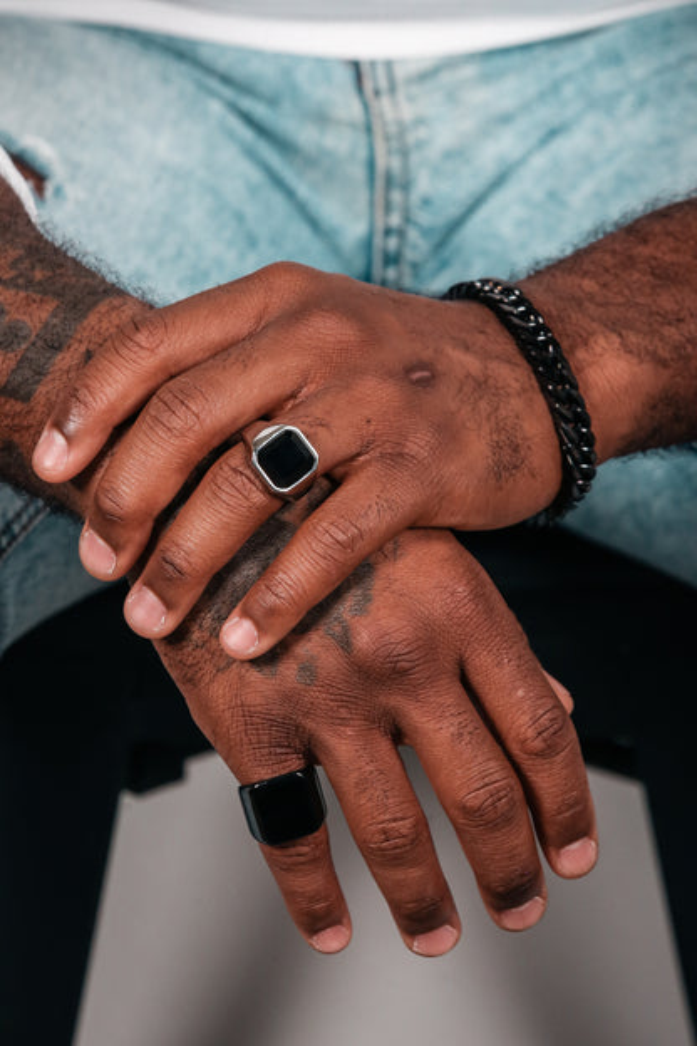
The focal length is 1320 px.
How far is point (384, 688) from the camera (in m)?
0.347
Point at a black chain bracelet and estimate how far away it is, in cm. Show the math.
Position in the image: (548, 386)
Opposite edges: (498, 280), (588, 490)
Apparent size = sqrt((588 - 498)^2 + (490 - 280)^2) = 228 px
Real size: about 6.6 cm
Depth = focal length * real size / apparent size = 1320 * 6.6 / 228 = 38.2 cm
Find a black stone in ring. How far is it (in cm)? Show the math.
Position in the image: (283, 807)
Opposite edges: (247, 822), (320, 793)
Apparent size = sqrt((320 - 247)^2 + (822 - 793)^2) = 79 px
Real size: about 2.1 cm
Depth = focal length * real size / apparent size = 1320 * 2.1 / 79 = 35.1 cm
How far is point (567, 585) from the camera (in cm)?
46.3
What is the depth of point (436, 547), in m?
0.359
